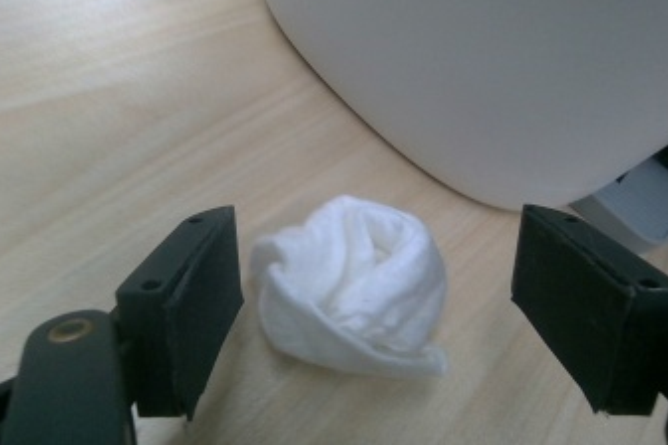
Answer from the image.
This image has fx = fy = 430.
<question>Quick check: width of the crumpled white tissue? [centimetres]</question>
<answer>4.4 cm</answer>
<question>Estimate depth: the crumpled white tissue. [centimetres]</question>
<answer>9.6 cm</answer>
